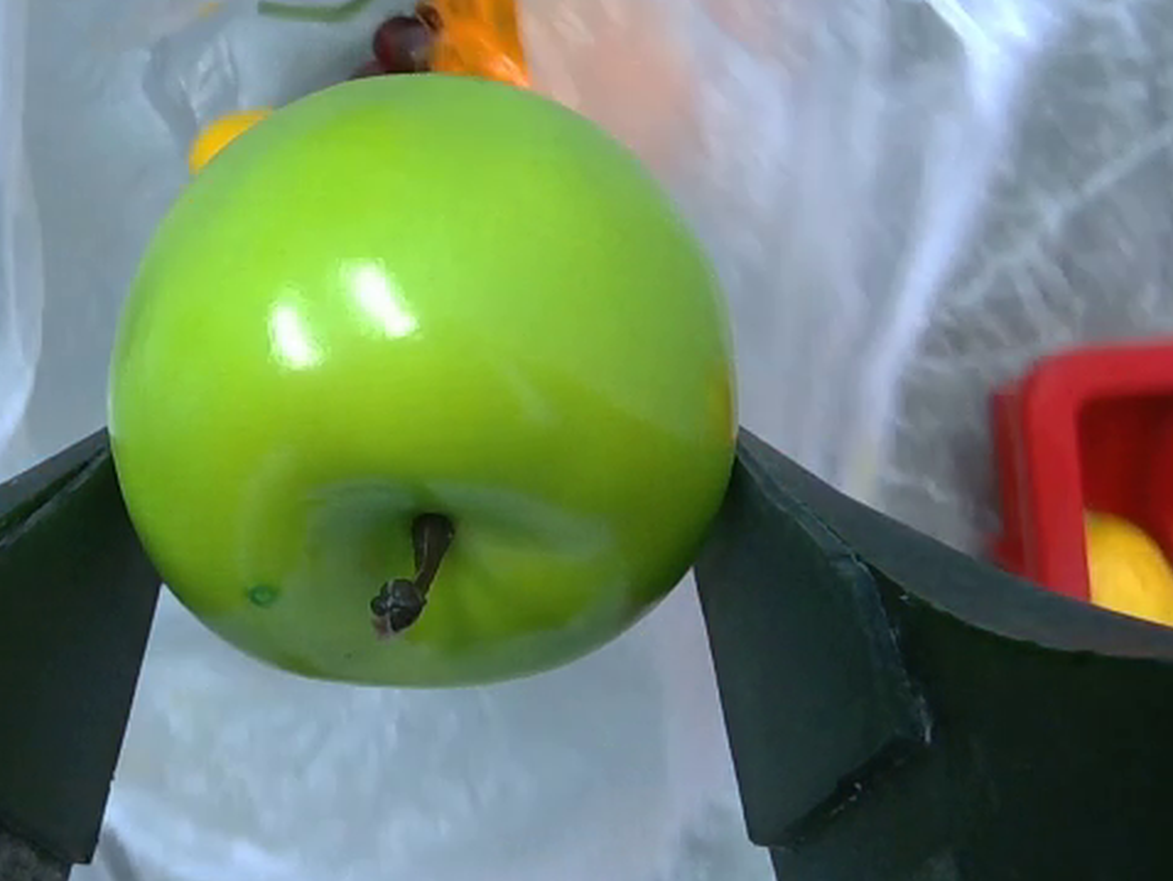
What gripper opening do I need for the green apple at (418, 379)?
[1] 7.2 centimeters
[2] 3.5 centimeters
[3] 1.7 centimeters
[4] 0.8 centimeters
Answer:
1
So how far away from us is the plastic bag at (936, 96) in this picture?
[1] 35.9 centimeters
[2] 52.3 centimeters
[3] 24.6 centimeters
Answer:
1
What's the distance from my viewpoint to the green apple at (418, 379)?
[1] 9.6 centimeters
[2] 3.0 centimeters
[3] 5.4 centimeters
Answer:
1
